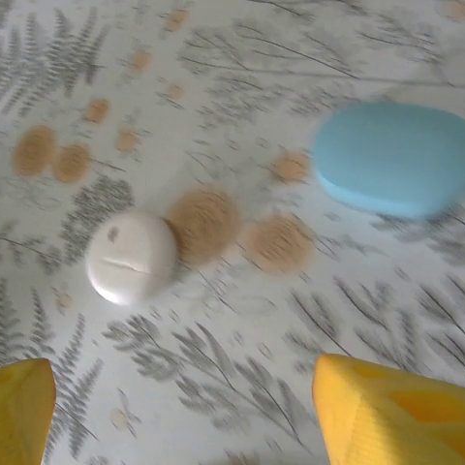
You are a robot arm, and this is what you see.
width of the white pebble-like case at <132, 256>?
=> around 0.049 meters
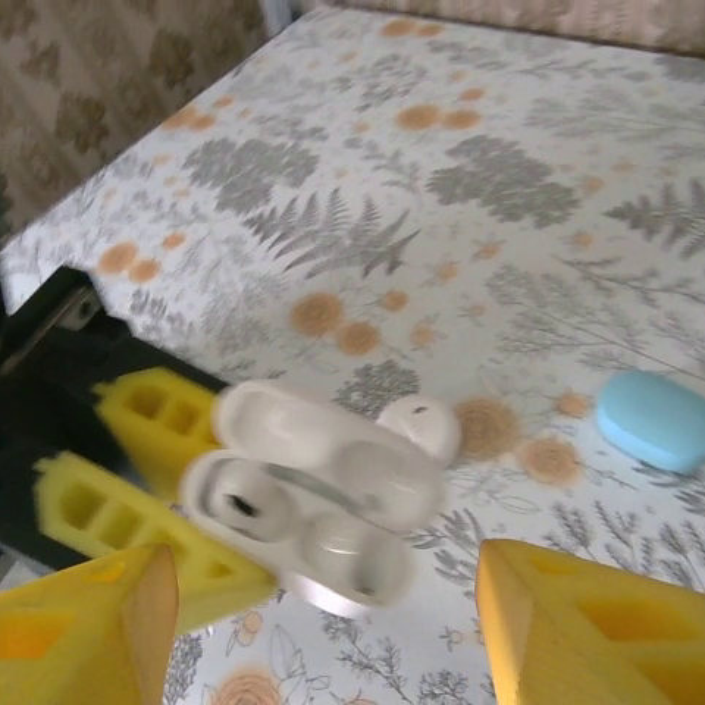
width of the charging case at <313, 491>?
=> around 0.053 meters
